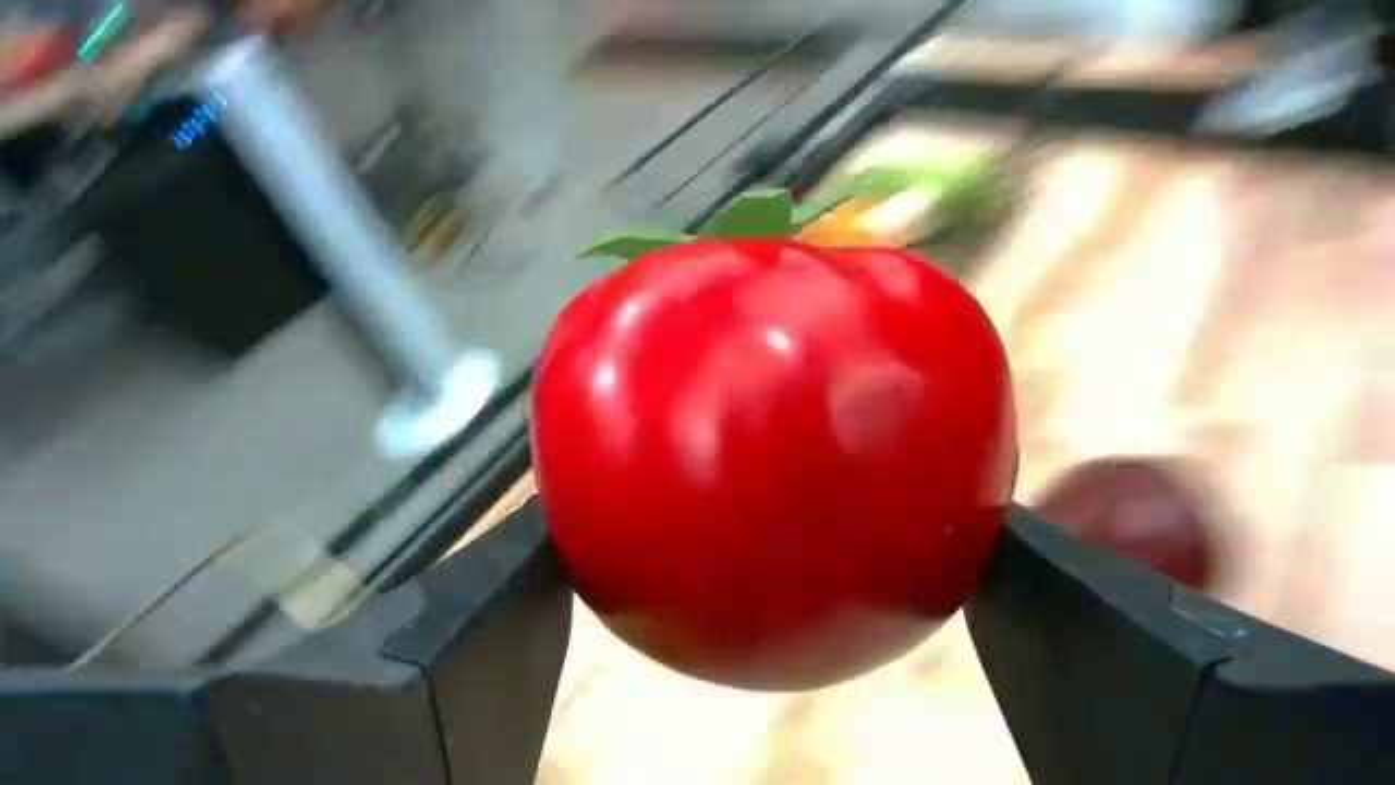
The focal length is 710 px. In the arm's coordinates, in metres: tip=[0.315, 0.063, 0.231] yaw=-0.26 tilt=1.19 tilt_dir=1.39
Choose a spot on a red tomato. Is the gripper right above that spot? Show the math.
Red tomato: at (777, 454)
Going straight down, the gripper lands at: (768, 522)
Gap right in the picture ≈ 0.004 m
Gap up in the picture ≈ -0.020 m, ignoring height (the point only appears above the landing spot because of the viewpoint)
Picture right, in the arm's axes = (cos(yaw), sin(yaw)) = (cos(-0.26), sin(-0.26)) = (0.966, -0.257)
Picture up, in the arm's axes = (-sin(yaw), cos(yaw)) = (0.257, 0.966)
Move = gap right × picture right + gap up × picture up = 0.004 × (0.966, -0.257) + (-0.020) × (0.257, 0.966) = (-0.001, -0.020) m
Target = tip + move = (0.315, 0.063) + (-0.001, -0.020) = (0.314, 0.043) m
Length of the move = √((-0.001)² + (-0.020)²) = 0.02002 m
Lined up (within 0.02 m)? 0.02002 ≥ 0.02, so no
